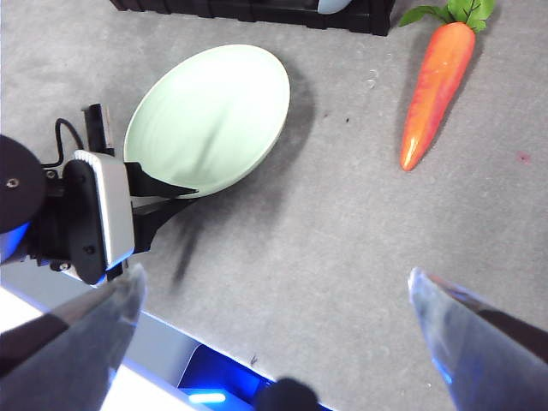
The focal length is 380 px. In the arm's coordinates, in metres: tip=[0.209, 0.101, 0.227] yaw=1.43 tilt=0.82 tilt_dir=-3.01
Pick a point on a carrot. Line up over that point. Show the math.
Carrot: at (449, 49)
Spot straight below the gripper: (349, 335)
Error right in the image ≈ 0.108 m
Error up in the image ≈ 0.233 m
Image right, in the arm's axes = (cos(yaw), sin(yaw)) = (cos(1.43), sin(1.43)) = (0.140, 0.990)
Image up, in the arm's axes = (-sin(yaw), cos(yaw)) = (-0.990, 0.140)
Move = error right · image right + error up · image up = 0.108 · (0.140, 0.990) + 0.233 · (-0.990, 0.140) = (-0.216, 0.140) m
New position = tip + move = (0.209, 0.101) + (-0.216, 0.140) = (-0.007, 0.241) m
Length of the move = √((-0.216)² + 0.140²) = 0.257 m
Lined up before moving (within 0.02 m)? 0.257 ≥ 0.02, so no
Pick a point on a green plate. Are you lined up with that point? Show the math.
Green plate: at (210, 120)
Spot straight below the gripper: (349, 335)
Error right in the image ≈ -0.136 m
Error up in the image ≈ 0.227 m
Image right, in the arm's axes = (cos(yaw), sin(yaw)) = (cos(1.43), sin(1.43)) = (0.140, 0.990)
Image up, in the arm's axes = (-sin(yaw), cos(yaw)) = (-0.990, 0.140)
Move = error right · image right + error up · image up = -0.136 · (0.140, 0.990) + 0.227 · (-0.990, 0.140) = (-0.244, -0.103) m
New position = tip + move = (0.209, 0.101) + (-0.244, -0.103) = (-0.035, -0.002) m
Length of the move = √((-0.244)² + (-0.103)²) = 0.265 m
Lined up (within 0.02 m)? 0.265 ≥ 0.02, so no
